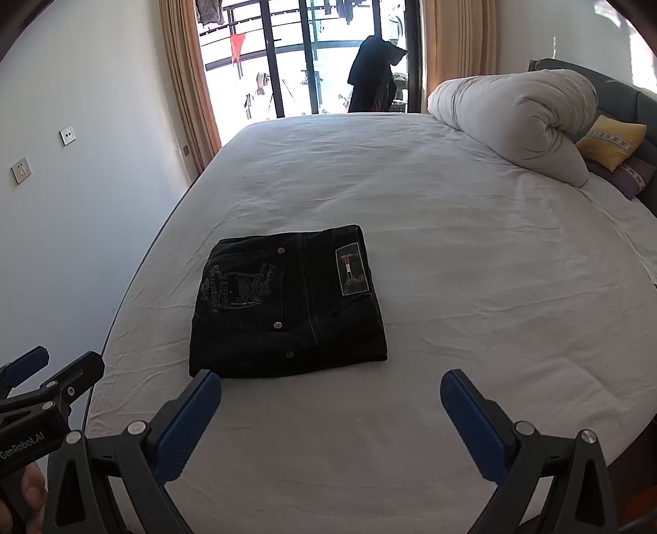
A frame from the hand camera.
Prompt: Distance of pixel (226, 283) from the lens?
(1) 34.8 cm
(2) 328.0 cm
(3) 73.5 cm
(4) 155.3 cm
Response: 1

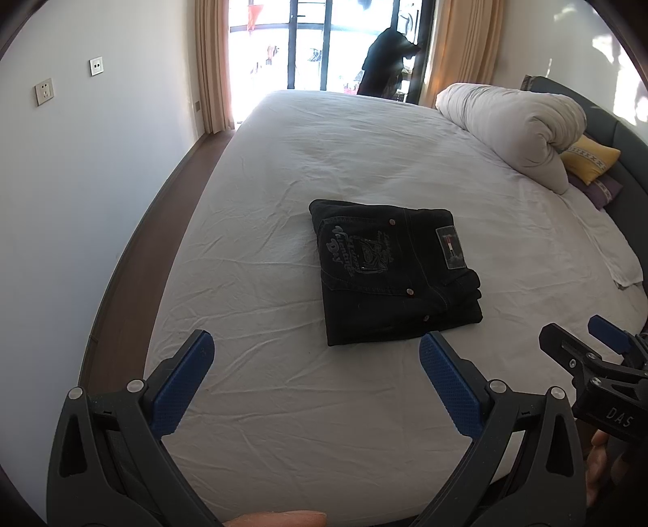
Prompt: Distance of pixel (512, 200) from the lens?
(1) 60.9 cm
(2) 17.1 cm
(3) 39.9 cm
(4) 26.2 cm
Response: 1

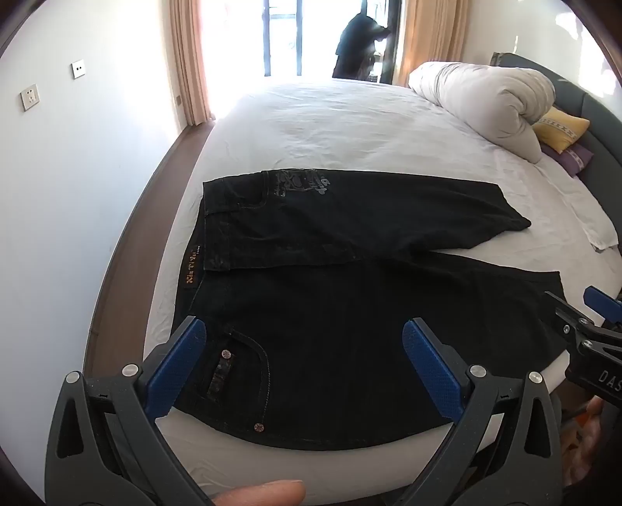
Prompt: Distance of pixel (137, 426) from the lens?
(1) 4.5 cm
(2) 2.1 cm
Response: 1

